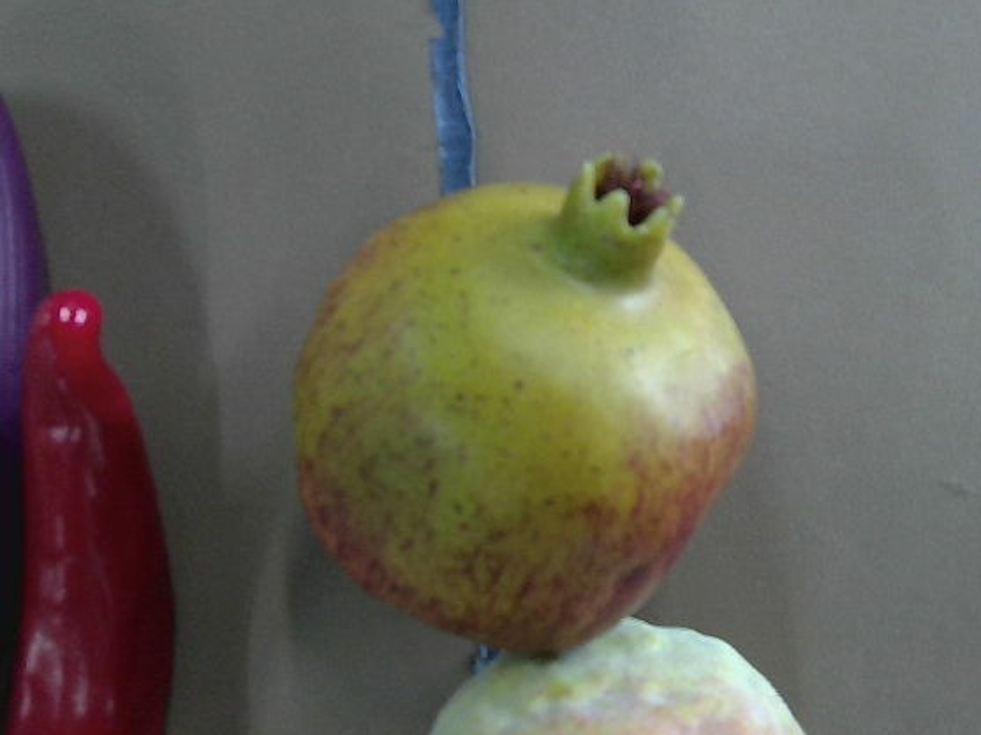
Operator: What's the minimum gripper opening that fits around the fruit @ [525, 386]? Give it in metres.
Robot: 0.074 metres
